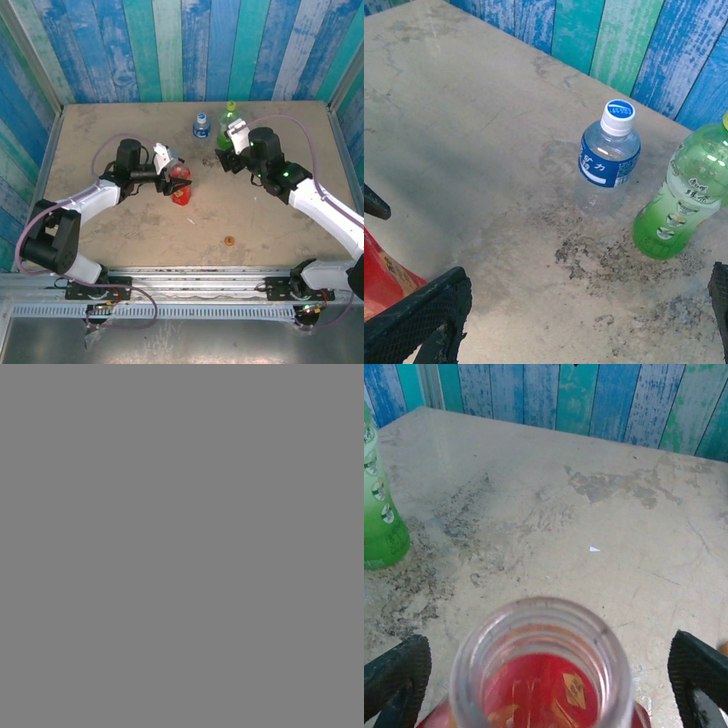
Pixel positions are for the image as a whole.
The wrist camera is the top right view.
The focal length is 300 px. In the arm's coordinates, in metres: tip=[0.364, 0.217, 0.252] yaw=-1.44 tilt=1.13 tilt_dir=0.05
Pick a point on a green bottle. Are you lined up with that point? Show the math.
Green bottle: at (695, 193)
Going straight down, the gripper lands at: (549, 361)
Offset right in the image ≈ 0.105 m
Offset up in the image ≈ 0.110 m
Image right, in the arm's axes = (cos(yaw), sin(yaw)) = (cos(-1.44), sin(-1.44)) = (0.130, -0.991)
Image up, in the arm's axes = (-sin(yaw), cos(yaw)) = (0.991, 0.130)
Move = offset right × image right + offset up × image up = 0.105 × (0.130, -0.991) + 0.110 × (0.991, 0.130) = (0.123, -0.090) m
New position = tip + move = (0.364, 0.217) + (0.123, -0.090) = (0.487, 0.127) m
Distance to move = √(0.123² + (-0.090)²) = 0.152 m
Lined up (within 0.02 m)? 0.152 ≥ 0.02, so no
